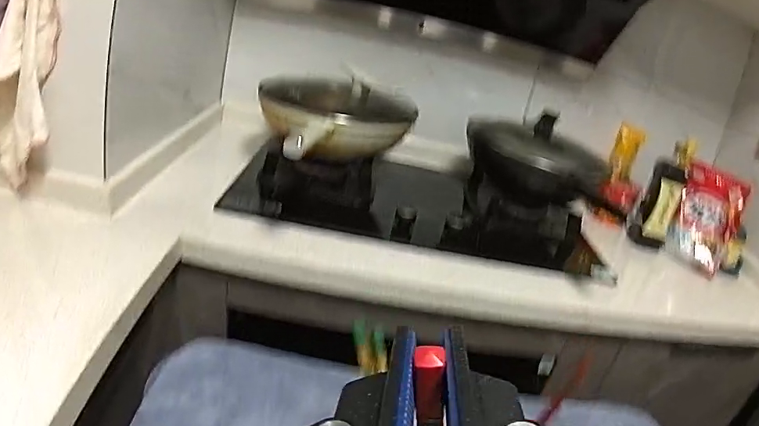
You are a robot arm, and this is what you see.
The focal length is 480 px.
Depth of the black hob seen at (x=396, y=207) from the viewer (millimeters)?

About 867 mm.

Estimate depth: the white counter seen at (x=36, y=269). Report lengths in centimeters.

About 48.2 cm.

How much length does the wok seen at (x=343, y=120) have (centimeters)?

About 29.4 cm.

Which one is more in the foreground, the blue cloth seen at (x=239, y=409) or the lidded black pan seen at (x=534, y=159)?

The blue cloth.

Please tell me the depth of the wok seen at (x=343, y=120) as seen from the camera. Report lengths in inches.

About 31.8 in.

